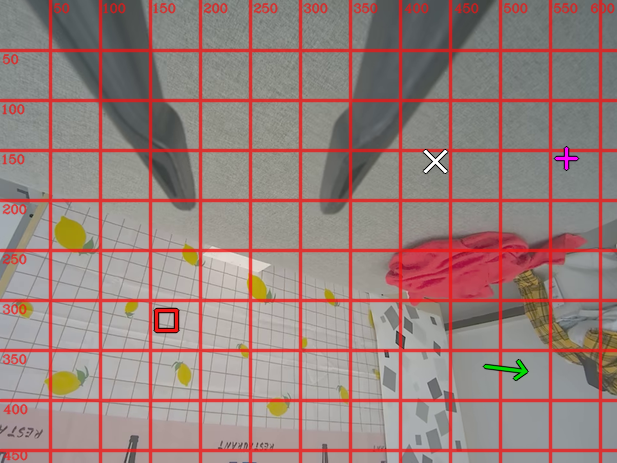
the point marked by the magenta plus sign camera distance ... 13.9 inches
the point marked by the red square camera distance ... 33.1 inches
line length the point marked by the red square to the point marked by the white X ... 31.1 inches
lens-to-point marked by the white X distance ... 13.3 inches
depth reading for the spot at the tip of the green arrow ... 69.4 inches
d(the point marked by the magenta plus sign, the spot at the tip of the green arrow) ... 72.3 inches
